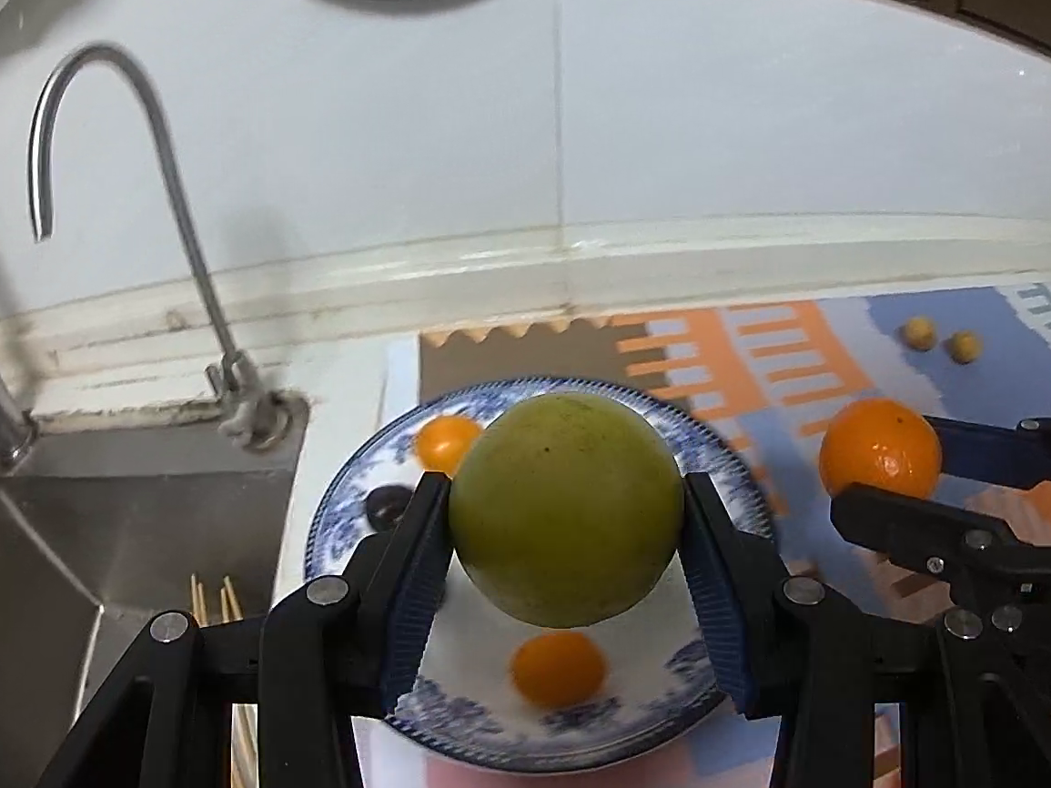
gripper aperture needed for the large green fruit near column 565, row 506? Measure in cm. Roughly 4.5cm.
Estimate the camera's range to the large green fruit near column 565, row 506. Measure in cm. I'd estimate 9.2cm.
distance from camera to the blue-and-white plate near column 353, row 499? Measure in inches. 10.1in, roughly.
